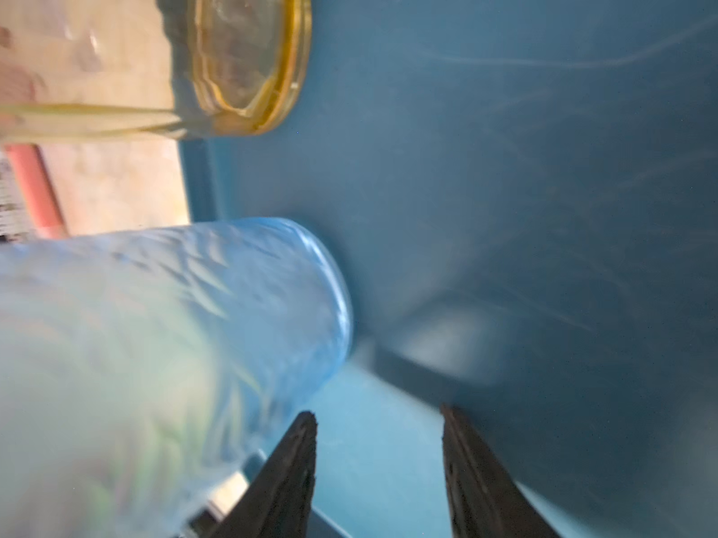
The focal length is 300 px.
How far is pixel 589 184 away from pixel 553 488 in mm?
80

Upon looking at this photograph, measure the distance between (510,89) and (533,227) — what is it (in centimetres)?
3.0

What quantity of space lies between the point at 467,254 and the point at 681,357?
0.049 meters

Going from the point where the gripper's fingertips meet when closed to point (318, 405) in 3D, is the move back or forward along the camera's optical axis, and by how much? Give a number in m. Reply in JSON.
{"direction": "forward", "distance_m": 0.043}

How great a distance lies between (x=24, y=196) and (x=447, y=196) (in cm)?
39.4

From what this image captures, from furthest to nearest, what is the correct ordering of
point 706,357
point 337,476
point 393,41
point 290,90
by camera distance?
point 337,476 → point 290,90 → point 393,41 → point 706,357

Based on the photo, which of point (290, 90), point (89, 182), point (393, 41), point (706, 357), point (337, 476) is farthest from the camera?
point (89, 182)

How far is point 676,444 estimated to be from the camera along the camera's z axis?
0.065 metres

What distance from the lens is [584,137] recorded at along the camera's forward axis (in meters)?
0.061

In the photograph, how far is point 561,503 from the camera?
0.277 ft

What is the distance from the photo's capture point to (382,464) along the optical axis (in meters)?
0.125

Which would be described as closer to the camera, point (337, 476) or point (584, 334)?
point (584, 334)

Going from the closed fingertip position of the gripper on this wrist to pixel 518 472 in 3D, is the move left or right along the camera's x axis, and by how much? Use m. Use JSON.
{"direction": "right", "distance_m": 0.042}

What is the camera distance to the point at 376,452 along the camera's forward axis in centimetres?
12.4

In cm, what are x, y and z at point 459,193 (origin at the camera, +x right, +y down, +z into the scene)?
(2.7, -1.9, 7.9)

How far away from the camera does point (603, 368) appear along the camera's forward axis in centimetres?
7.0

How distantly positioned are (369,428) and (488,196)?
0.096 meters

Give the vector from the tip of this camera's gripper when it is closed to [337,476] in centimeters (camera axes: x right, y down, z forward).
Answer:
(-1.6, 4.2, 4.9)

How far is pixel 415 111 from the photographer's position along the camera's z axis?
0.263 feet

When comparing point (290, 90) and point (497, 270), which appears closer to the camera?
point (497, 270)

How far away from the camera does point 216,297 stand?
7.9 centimetres

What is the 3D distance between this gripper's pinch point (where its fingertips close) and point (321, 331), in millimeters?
36

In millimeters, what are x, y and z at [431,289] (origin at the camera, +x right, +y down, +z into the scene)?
(22, 6, 91)

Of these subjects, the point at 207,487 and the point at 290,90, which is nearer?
the point at 207,487

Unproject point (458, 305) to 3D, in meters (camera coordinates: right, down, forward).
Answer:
(0.030, 0.010, 0.087)

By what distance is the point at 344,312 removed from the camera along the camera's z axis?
0.356 feet

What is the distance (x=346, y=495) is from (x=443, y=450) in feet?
0.238
